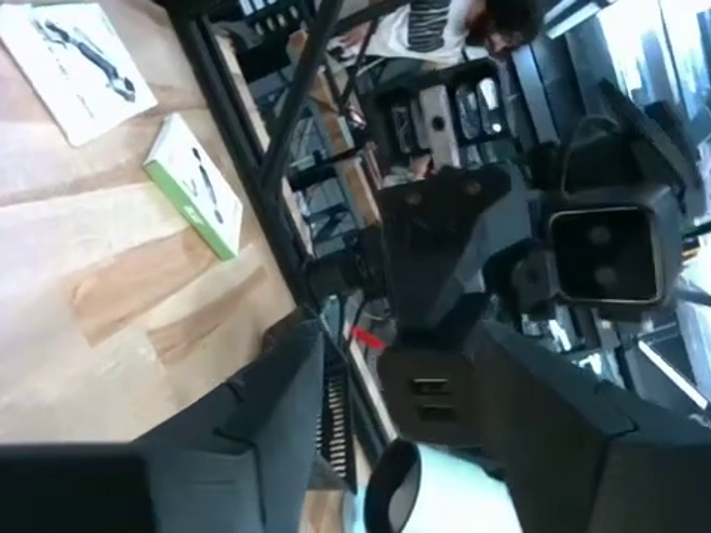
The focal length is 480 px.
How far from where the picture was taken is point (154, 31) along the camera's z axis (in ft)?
1.608

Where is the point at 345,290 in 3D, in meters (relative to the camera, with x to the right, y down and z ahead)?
(-0.012, 0.030, 0.609)

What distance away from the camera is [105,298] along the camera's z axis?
295mm

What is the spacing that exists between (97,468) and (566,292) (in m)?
0.220

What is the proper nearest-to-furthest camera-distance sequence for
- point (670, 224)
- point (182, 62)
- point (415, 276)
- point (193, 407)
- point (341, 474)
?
1. point (193, 407)
2. point (415, 276)
3. point (670, 224)
4. point (341, 474)
5. point (182, 62)

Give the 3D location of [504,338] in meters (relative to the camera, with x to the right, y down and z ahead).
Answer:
(0.030, 0.014, 0.096)

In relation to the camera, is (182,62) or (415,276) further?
(182,62)

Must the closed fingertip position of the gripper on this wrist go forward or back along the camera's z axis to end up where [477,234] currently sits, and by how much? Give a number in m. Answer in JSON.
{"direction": "forward", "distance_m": 0.061}

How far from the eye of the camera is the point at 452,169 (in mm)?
202

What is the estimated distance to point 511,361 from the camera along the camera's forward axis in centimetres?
8.6

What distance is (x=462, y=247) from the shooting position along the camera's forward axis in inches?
6.46

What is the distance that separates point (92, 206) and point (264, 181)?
275mm

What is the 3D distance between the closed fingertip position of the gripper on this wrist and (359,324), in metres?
0.535

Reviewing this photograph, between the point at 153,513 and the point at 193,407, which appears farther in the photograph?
the point at 193,407

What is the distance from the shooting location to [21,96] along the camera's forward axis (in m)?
0.286

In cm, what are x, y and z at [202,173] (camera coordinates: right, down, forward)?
(-14.0, -8.5, 44.2)

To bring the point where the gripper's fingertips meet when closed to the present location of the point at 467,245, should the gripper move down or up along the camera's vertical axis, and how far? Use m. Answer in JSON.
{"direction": "up", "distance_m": 0.025}

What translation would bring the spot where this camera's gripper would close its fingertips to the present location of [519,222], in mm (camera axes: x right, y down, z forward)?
(52, -35, 79)

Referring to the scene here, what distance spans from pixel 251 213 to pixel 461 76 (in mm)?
391

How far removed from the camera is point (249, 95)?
69.0cm

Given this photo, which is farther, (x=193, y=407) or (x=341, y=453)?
(x=341, y=453)

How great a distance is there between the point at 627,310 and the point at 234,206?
0.375 m

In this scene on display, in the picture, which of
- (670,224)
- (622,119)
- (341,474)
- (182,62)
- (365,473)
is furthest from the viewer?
(365,473)

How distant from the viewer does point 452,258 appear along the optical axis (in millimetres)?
162

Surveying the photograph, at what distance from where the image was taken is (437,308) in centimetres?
15.0

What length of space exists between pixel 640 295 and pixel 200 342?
300 millimetres

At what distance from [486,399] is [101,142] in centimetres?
34.1
